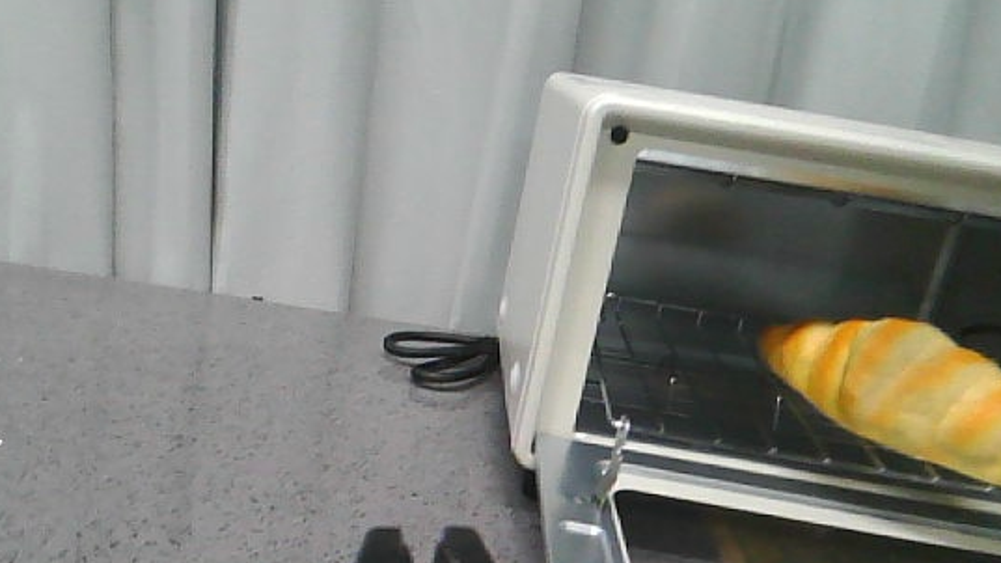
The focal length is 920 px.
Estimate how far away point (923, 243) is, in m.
0.580
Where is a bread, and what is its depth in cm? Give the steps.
Location: (891, 379)
Endpoints: (879, 442), (922, 323)
Span in pixels = sqrt((922 - 879)^2 + (442 - 323)^2) = 127 px
Real span: about 5.6 cm
Depth = focal length * real span / span in pixels = 920 * 5.6 / 127 = 40.6 cm
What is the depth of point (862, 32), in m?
0.645
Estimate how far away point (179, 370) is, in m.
0.549
